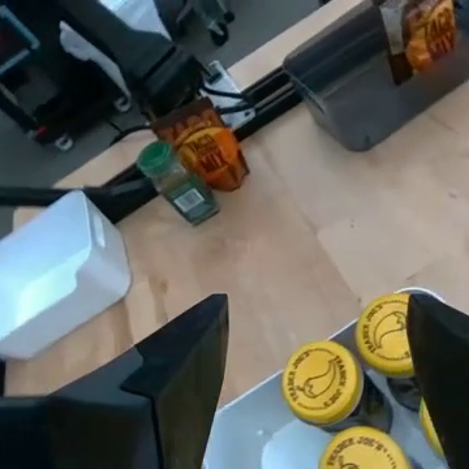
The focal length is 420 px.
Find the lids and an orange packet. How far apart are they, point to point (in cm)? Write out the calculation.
Lids: pixel (323, 383), depth ≈ 24.9 cm
Orange packet: pixel (427, 31), depth ≈ 42.7 cm
Offset in the image plane ≈ 32.1 cm
Depth offset = 42.7 − 24.9 = 17.8 cm
Total distance = √(offset in the image plane² + depth offset²) = √(32.1² + 17.8²) = 36.7 cm
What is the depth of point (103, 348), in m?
0.48
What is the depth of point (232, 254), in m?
0.48
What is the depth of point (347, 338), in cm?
29.9
